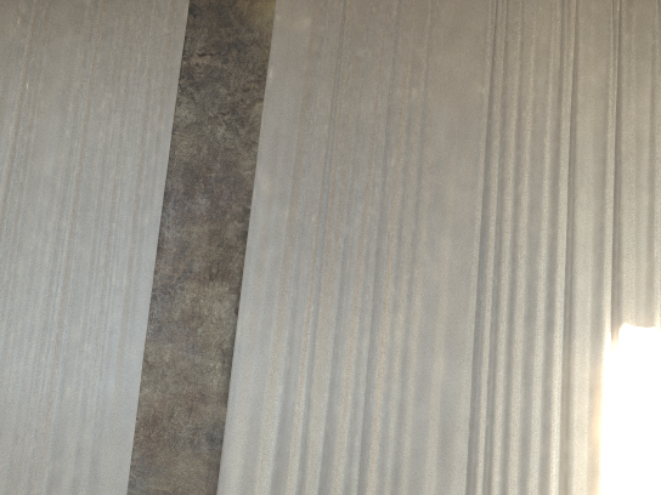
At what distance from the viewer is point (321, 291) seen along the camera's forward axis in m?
11.5

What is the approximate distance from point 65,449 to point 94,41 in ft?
14.7

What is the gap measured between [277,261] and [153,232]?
1335 millimetres

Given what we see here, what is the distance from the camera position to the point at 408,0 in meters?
12.7

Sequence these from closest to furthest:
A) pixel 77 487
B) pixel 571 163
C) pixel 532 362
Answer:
pixel 77 487, pixel 532 362, pixel 571 163

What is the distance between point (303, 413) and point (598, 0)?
6.16 m

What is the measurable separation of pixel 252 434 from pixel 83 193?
124 inches

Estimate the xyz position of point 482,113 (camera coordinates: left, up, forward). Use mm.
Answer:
(-1755, 1532, 12321)

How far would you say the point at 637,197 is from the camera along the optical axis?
39.9 ft

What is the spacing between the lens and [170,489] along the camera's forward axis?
1086 cm

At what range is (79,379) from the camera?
11001mm

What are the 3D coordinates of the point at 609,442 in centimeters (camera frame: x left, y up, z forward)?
(-303, -211, 1127)

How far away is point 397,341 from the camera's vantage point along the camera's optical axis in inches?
448

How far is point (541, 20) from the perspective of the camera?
12.8 metres

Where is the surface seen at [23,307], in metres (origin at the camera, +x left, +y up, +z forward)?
(3.10, -0.63, 11.19)

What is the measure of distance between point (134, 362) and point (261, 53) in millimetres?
3856

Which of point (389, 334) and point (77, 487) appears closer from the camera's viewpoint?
point (77, 487)

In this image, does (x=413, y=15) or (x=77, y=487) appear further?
(x=413, y=15)

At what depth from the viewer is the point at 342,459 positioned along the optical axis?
10969mm

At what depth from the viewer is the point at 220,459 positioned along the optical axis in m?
11.0

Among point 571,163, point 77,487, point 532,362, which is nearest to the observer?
point 77,487

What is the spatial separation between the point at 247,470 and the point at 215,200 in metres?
2.99
